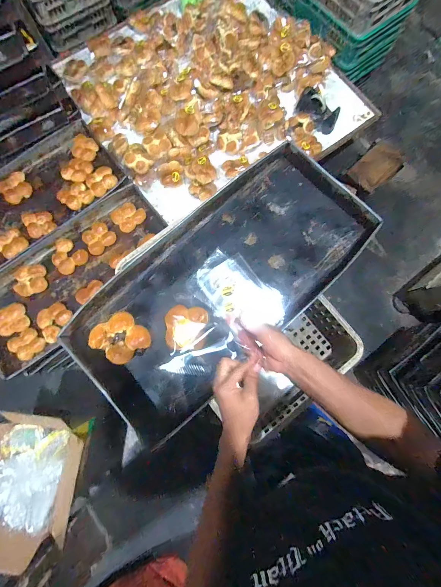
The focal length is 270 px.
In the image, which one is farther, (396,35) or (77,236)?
(396,35)

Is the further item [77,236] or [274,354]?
[77,236]

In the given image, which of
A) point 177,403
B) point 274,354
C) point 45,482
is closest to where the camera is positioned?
point 274,354

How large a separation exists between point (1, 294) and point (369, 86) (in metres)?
2.283

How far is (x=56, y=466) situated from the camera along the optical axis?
1.065 meters

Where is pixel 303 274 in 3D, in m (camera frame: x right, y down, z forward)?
(0.228, -0.052, 0.739)

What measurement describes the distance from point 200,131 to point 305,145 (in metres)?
0.482

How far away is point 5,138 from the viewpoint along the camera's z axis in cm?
107.9

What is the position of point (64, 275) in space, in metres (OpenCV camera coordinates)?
(-0.610, -0.072, 1.049)

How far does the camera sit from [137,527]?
1.177 m

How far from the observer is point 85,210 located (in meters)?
1.113

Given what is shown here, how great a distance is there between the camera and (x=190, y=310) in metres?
0.693

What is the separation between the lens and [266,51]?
1240 mm

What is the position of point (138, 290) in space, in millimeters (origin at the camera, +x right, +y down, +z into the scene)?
(-216, -9, 707)

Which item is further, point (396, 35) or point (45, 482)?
point (396, 35)

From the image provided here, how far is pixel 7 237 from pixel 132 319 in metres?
0.810

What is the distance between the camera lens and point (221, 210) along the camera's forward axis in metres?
0.753

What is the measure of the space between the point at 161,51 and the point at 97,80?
1.108 feet

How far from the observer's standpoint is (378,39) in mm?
1280

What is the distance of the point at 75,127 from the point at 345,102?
127.4cm

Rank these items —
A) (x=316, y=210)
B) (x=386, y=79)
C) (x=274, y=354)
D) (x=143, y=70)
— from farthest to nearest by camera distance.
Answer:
(x=386, y=79)
(x=143, y=70)
(x=316, y=210)
(x=274, y=354)

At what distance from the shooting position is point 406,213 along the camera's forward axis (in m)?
1.412

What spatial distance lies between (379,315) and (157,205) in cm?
122.1
